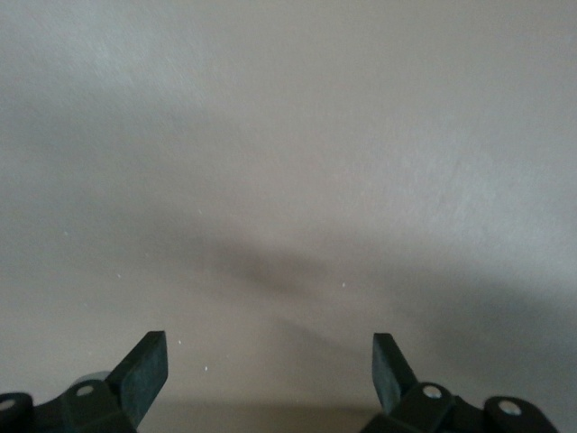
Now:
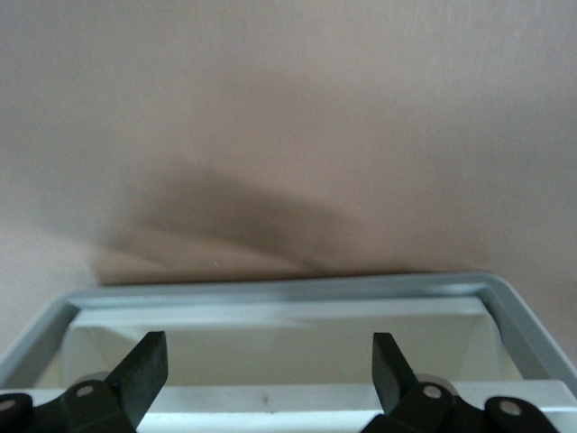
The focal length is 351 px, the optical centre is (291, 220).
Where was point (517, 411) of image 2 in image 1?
on the gripper
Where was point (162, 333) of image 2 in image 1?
on the gripper
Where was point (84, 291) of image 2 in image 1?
out of view
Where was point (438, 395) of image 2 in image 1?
on the gripper
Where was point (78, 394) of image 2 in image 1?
on the gripper
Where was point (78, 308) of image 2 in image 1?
out of view
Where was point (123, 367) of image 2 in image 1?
on the gripper
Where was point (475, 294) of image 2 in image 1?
out of view
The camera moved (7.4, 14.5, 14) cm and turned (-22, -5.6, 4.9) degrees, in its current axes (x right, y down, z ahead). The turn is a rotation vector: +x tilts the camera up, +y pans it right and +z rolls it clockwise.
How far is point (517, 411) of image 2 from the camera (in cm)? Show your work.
In image 1: it moves with the camera, so can't triangulate
Estimated depth ≈ 9.4 cm
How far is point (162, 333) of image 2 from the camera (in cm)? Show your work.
In image 1: it moves with the camera, so can't triangulate
Estimated depth ≈ 14.7 cm
